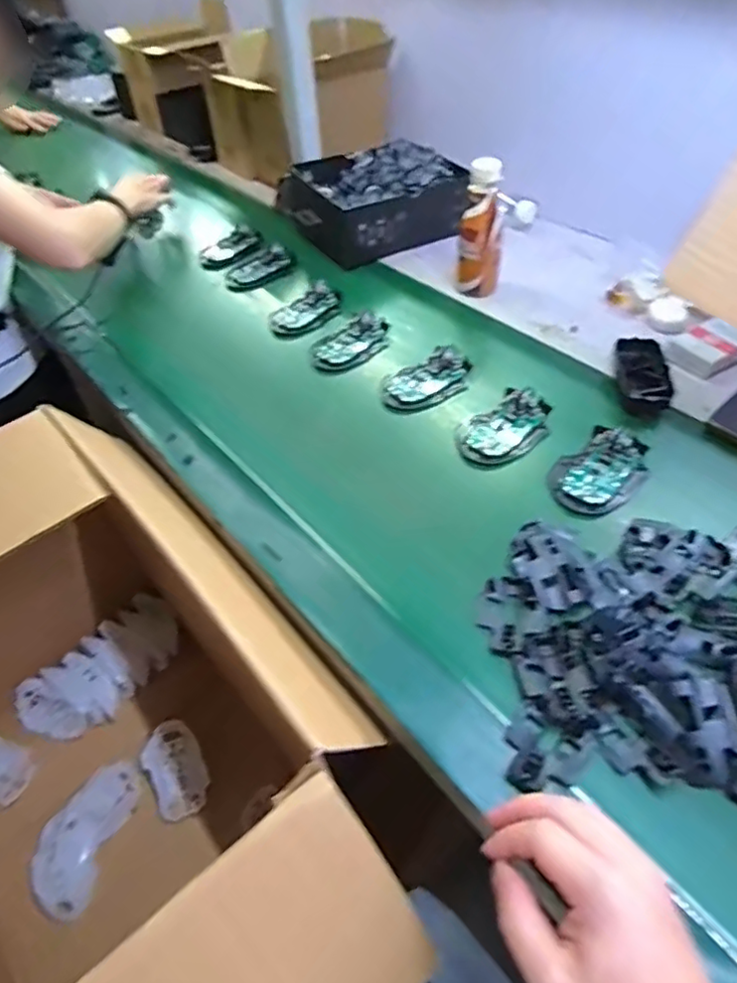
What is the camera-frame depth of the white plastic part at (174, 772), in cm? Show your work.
Opposite edges: (160, 724), (196, 815)
Actual size across the view ≈ 12.4 cm
Size in pixels = √((196 − 160)² + (815 − 724)²) = 98 px
Focal length ≈ 590 px
Distance = focal length × actual size ÷ size in pixels = 590 × 12.4 ÷ 98 = 74.7 cm
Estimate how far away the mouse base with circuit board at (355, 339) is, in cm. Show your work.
Opposite edges: (314, 368), (387, 321)
Actual size across the view ≈ 11.0 cm
Size in pixels = √((387 − 314)² + (368 − 321)²) = 87 px
Distance = focal length × actual size ÷ size in pixels = 590 × 11.0 ÷ 87 = 74.6 cm
